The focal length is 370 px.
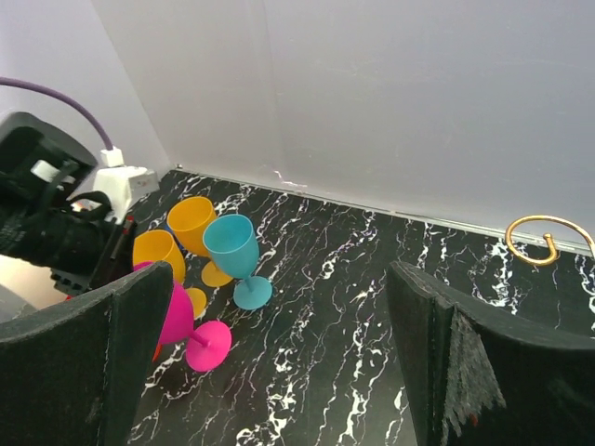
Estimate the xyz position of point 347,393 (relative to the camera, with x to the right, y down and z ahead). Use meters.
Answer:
(0.072, 0.245, 0.534)

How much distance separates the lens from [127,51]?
837 millimetres

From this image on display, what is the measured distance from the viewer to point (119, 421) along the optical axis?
0.101m

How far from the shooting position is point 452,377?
9.0 cm

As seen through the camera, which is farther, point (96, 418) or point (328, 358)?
point (328, 358)

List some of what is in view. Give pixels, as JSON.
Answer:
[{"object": "cyan glass", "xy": [233, 243]}]

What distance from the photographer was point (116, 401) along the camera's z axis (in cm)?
10.0

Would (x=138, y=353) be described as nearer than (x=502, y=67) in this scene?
Yes

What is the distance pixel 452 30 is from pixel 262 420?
2.075ft

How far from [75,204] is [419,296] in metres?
0.420

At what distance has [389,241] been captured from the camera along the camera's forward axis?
0.727m

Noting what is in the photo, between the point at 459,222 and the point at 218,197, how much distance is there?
0.558m

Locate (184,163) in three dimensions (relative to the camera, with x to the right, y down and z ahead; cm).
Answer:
(-32.3, -18.0, 103.9)

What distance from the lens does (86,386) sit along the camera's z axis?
8.5cm

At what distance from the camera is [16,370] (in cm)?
6.3

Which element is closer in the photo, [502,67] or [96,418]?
[96,418]

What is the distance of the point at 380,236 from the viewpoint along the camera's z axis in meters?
0.738

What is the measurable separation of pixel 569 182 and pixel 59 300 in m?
0.863
